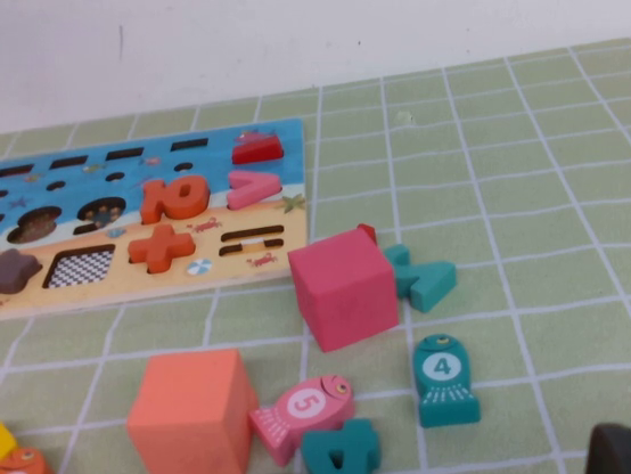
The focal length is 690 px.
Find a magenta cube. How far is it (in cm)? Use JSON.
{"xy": [343, 274], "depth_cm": 31.2}
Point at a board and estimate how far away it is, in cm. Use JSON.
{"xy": [70, 202], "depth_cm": 45.6}
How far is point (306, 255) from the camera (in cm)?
32.7
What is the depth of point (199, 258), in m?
0.392
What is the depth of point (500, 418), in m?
0.286
